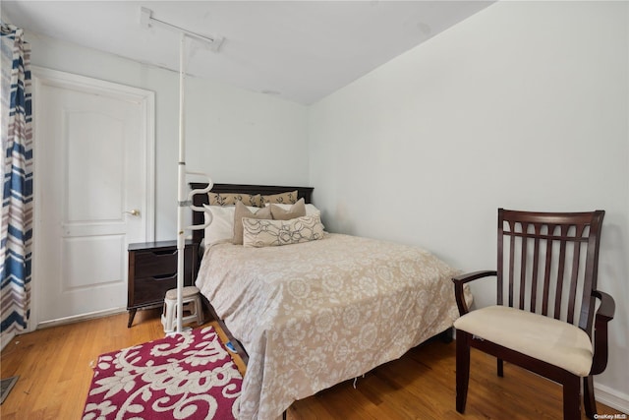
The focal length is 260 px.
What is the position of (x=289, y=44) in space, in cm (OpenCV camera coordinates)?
(-22, -147, 229)

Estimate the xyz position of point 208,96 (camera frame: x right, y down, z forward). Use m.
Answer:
(-1.20, -1.29, 2.93)

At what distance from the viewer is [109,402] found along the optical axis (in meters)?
1.34

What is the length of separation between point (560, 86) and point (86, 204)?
12.3 ft

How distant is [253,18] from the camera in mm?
1950

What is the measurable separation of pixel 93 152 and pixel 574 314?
152 inches

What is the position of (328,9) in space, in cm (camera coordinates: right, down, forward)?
(10, -145, 186)

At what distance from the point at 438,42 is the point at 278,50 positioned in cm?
139

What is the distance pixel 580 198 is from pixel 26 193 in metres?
3.80

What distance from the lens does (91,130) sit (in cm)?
238

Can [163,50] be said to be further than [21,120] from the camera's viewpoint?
Yes

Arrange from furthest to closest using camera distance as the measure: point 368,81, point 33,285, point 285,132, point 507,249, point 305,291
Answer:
1. point 285,132
2. point 368,81
3. point 33,285
4. point 507,249
5. point 305,291

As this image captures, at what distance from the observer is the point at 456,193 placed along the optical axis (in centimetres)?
206

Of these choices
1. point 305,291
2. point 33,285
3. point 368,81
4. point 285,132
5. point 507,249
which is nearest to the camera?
point 305,291

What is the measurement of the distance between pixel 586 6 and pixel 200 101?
3.16 metres

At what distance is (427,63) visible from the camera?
2250 millimetres

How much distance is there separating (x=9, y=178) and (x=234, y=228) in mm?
1611

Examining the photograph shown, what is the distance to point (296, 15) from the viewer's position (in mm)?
1916

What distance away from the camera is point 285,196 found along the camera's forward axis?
10.2 ft

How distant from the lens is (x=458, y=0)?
70.5 inches

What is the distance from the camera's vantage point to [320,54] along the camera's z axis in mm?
2443

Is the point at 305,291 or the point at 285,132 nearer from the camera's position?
the point at 305,291
